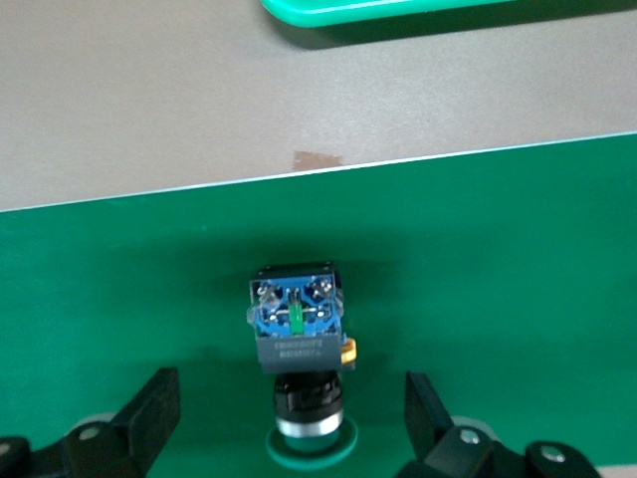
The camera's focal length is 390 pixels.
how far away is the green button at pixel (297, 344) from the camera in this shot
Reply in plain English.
Close to 14.7 cm.
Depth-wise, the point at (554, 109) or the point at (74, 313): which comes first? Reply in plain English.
The point at (74, 313), it seems.
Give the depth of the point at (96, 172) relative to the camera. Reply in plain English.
Depth: 23.9 cm.
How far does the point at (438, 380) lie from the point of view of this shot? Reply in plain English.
Maybe 17.1 cm.
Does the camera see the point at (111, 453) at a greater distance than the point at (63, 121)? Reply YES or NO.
NO
